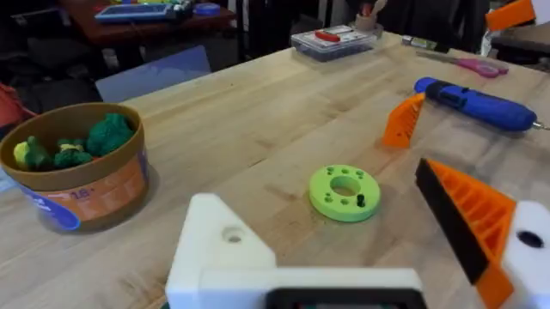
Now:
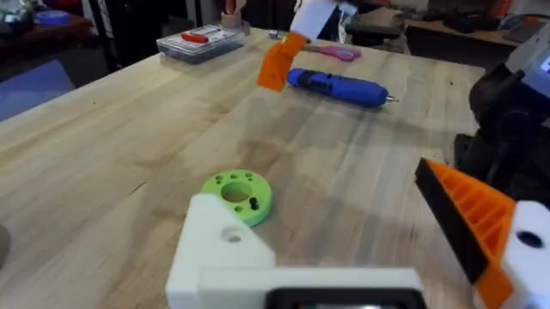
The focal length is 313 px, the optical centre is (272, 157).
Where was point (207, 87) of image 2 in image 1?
[330, 84]
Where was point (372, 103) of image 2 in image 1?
[513, 127]
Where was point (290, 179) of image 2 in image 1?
[400, 187]
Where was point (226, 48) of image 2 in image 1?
[355, 49]
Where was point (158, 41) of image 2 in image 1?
[293, 36]
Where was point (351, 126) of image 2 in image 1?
[481, 147]
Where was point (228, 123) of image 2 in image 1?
[345, 121]
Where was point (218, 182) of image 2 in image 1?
[329, 173]
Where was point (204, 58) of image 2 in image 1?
[333, 57]
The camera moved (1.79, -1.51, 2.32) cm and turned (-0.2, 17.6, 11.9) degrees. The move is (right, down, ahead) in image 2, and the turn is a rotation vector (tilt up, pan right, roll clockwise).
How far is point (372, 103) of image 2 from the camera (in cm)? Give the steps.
Match in image 1: (513, 127)
Lens distortion: small
With the camera's turn undone = (513, 127) rotated by (0.2, -17.6, -11.9) degrees = (377, 98)
Parallax in x = 377 − 372 = 5 px, too small to triangulate
Depth ≈ 60.2 cm
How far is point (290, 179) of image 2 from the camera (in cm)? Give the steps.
Match in image 1: (400, 187)
Lens distortion: small
With the camera's turn undone = (400, 187) rotated by (0.2, -17.6, -11.9) degrees = (301, 168)
Parallax in x = 301 − 290 = 11 px
Pixels from centre = 301 − 272 = 29 px
Depth = (focal length × move right − pixels from centre × move ahead) ÷ parallax = (313 × 1.79 − 29 × 2.32) ÷ 11 = (560.27 − 67.28) ÷ 11 = 492.99 ÷ 11 = 44.8 cm
